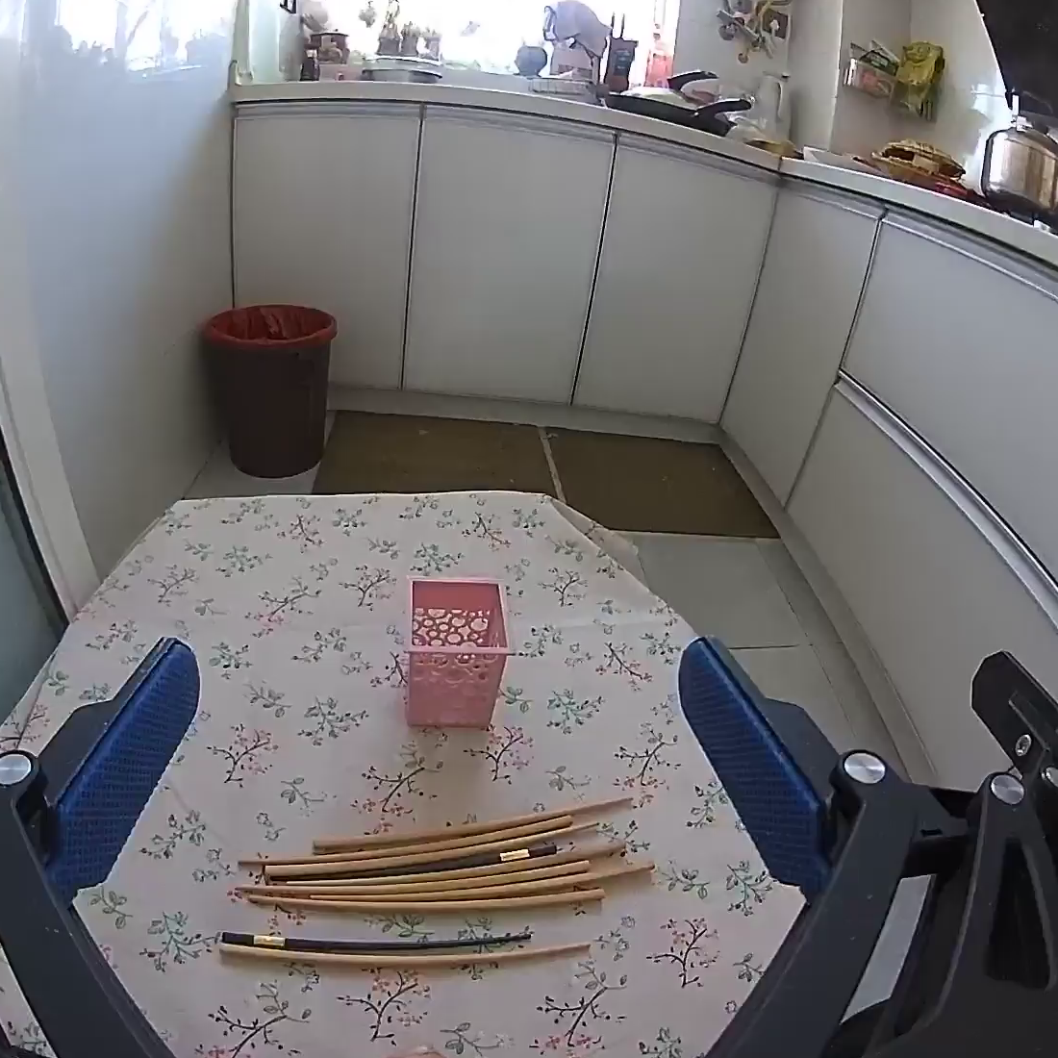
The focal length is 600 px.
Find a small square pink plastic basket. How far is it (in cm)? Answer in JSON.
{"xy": [461, 648], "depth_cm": 39.9}
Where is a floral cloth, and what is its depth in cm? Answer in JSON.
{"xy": [285, 596], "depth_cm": 56.1}
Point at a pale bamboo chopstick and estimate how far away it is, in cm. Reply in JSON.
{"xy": [573, 809], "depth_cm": 39.1}
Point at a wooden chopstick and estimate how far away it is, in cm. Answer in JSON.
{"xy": [573, 895], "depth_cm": 32.8}
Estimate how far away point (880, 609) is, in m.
0.769
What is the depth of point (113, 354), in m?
0.769
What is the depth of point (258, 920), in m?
0.297
